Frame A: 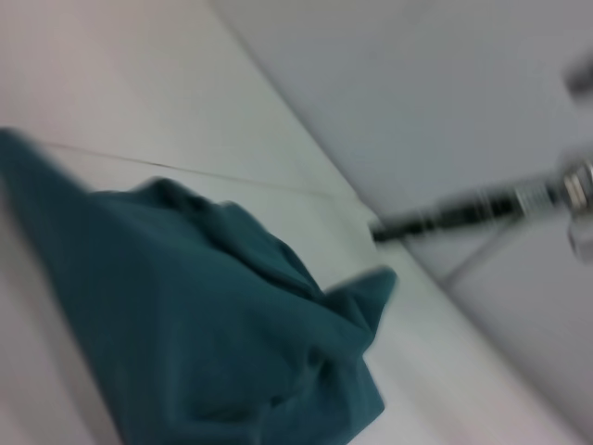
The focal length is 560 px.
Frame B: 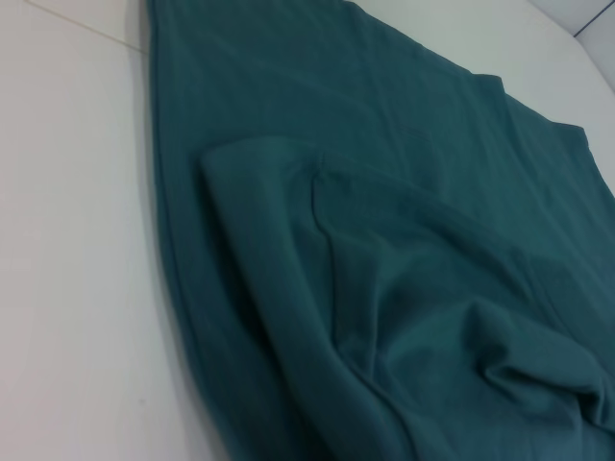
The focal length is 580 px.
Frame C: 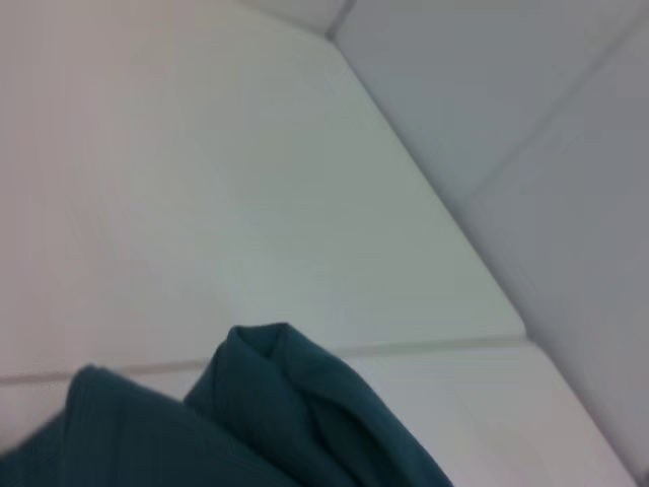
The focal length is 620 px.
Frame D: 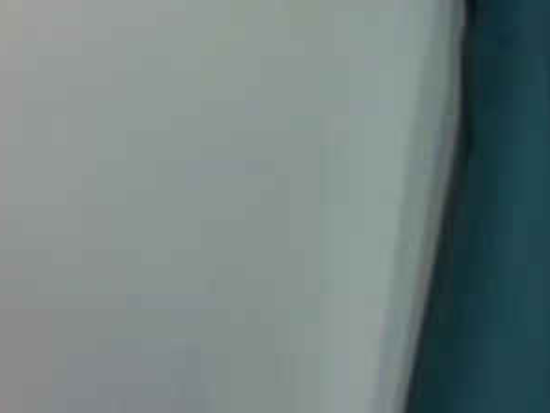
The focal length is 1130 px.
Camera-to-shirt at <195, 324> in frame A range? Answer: Maybe 29.5 centimeters.
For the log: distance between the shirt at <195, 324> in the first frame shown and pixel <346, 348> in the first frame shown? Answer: approx 11.6 centimeters
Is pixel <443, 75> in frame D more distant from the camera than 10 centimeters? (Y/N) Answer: Y
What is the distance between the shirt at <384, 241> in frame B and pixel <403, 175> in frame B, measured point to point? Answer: It's about 7.5 centimeters.
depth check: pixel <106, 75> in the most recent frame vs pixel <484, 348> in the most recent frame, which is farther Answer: Pixel <484, 348> in the most recent frame, I'd say.
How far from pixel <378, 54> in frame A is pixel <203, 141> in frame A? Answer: 42.8 centimeters or so.
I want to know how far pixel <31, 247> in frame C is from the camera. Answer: Roughly 42.3 centimeters from the viewpoint.
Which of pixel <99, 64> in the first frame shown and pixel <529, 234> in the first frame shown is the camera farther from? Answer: The more distant is pixel <529, 234> in the first frame shown.
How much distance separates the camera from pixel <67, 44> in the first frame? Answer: Close to 58.2 centimeters.
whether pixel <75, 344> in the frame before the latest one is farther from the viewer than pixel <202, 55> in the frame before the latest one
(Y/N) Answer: N
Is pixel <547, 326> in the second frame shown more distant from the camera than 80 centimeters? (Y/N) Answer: N
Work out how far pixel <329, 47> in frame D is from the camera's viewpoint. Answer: Looks like 24.9 centimeters.
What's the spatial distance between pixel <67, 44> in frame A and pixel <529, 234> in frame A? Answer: They're about 64.8 centimeters apart.
